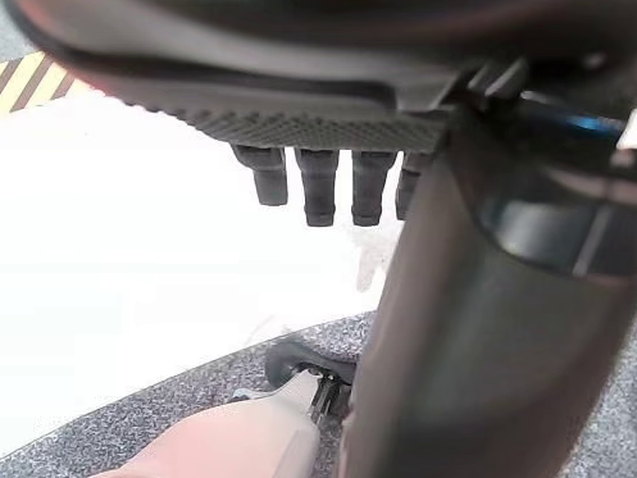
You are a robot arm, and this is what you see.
The depth of point (67,328) is 52.6 centimetres.
Measured from the camera, point (415,327) is 6.1 centimetres away.
A straight line from point (30,204) to point (168,244) would be 20.1 centimetres long.
As far as I can tell, point (395,422) is 6.7 centimetres from the camera.
The estimated depth of point (30,204) from the camera is 55.4 centimetres.
Seen from the camera, point (168,244) lies at a depth of 53.2 centimetres.
From the lens, point (412,435) is about 6.6 centimetres away.
The picture puts point (541,394) at a depth of 5.6 centimetres.
